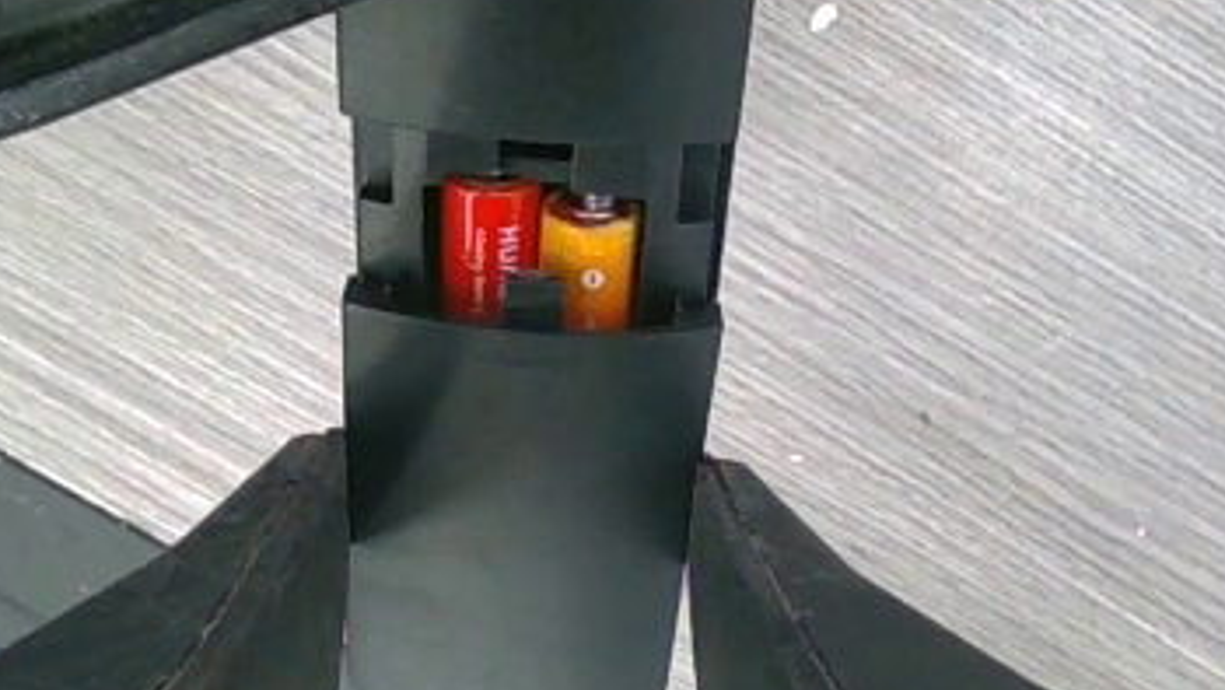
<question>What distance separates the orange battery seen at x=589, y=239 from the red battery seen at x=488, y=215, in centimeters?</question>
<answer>1 centimeter</answer>
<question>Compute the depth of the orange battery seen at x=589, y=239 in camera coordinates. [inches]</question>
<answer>5 inches</answer>
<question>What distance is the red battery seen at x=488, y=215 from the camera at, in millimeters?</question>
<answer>133 millimeters</answer>
